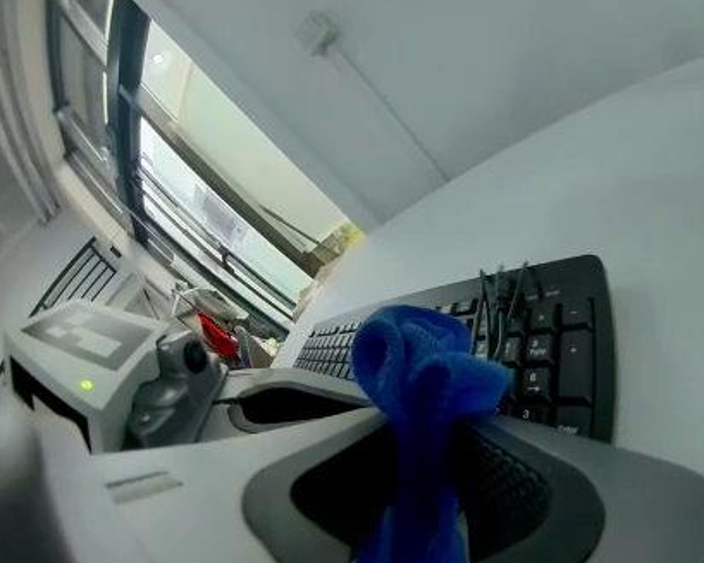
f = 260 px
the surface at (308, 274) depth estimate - 183.7 cm
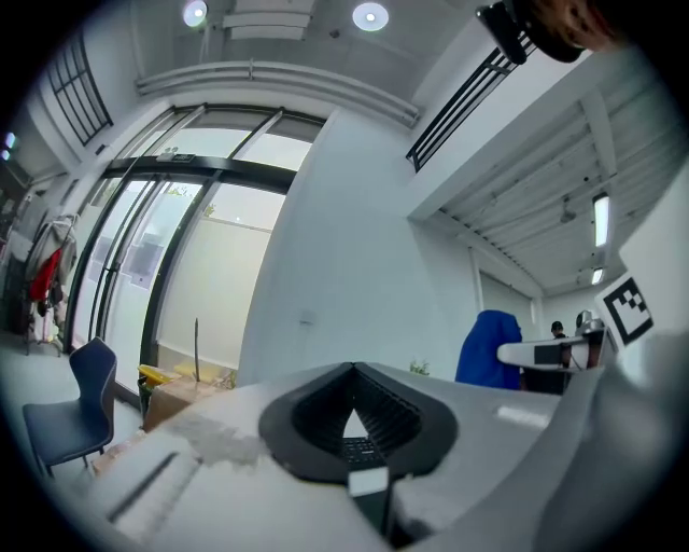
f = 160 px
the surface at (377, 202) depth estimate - 151.0 cm
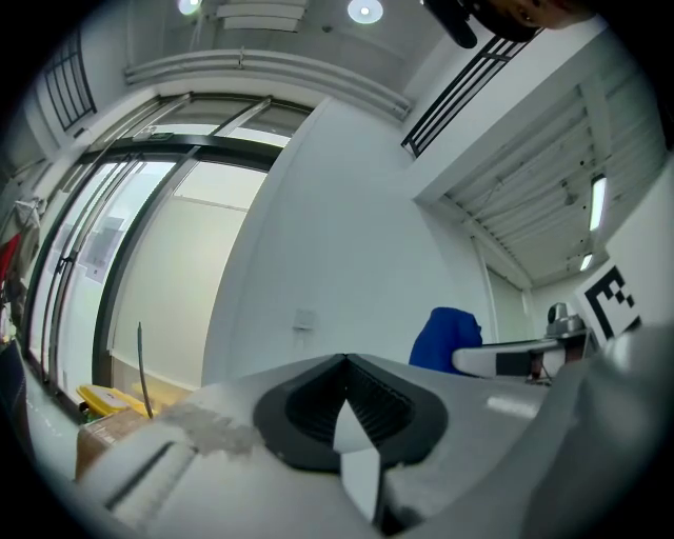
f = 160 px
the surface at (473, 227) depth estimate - 162.3 cm
